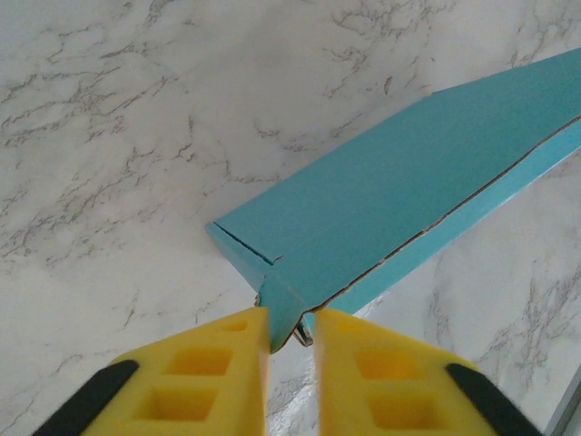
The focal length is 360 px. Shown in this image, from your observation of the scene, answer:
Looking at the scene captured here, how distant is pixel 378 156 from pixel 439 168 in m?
0.053

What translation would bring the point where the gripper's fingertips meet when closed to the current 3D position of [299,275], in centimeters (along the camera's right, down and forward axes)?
(0.2, -1.2, 1.3)

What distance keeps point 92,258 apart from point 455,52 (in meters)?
0.308

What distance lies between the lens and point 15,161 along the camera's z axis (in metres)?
0.199

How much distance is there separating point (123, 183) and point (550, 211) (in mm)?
351

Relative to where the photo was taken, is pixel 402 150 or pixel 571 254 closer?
pixel 402 150

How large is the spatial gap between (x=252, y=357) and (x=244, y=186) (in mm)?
177

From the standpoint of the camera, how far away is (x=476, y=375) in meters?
0.061

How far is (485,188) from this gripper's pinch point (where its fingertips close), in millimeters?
71

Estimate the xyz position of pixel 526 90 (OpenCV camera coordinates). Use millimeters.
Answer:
(110, -58, 163)

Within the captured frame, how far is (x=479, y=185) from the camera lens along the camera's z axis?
4.27 inches

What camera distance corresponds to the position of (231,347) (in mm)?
71

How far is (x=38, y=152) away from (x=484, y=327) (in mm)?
346

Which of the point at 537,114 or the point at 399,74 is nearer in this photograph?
the point at 537,114

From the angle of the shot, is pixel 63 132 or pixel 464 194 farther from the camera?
pixel 63 132

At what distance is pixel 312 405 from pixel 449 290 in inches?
5.49

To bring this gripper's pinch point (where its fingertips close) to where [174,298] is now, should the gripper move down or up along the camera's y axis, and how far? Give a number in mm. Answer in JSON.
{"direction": "down", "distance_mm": 22}

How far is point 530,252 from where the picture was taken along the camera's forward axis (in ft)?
1.017

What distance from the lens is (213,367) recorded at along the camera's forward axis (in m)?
0.072

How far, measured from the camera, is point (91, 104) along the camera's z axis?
0.210m

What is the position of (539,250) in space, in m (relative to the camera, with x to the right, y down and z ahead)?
(0.223, 0.030, 0.313)

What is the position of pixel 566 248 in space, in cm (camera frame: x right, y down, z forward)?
(25.5, 2.9, 32.3)

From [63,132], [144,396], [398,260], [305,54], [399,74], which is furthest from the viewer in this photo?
[399,74]

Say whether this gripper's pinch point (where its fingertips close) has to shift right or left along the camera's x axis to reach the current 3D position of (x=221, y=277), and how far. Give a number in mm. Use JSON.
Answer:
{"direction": "left", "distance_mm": 46}

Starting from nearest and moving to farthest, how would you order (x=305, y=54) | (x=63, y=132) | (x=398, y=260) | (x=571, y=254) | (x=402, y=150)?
1. (x=398, y=260)
2. (x=402, y=150)
3. (x=63, y=132)
4. (x=305, y=54)
5. (x=571, y=254)

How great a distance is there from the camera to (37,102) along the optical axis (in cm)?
20.2

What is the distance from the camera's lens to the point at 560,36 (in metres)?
0.321
